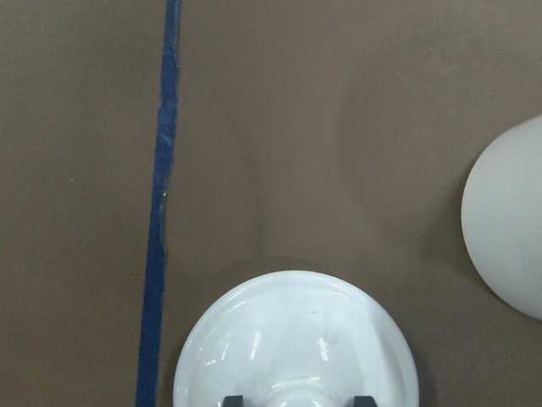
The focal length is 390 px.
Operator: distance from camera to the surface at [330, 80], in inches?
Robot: 7.7
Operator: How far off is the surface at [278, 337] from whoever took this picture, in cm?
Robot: 17.7
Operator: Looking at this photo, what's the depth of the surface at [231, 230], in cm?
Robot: 19.0
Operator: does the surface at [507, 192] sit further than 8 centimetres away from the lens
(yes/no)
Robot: yes
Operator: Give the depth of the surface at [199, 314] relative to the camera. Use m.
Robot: 0.187
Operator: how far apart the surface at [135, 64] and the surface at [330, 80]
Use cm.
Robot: 9.8
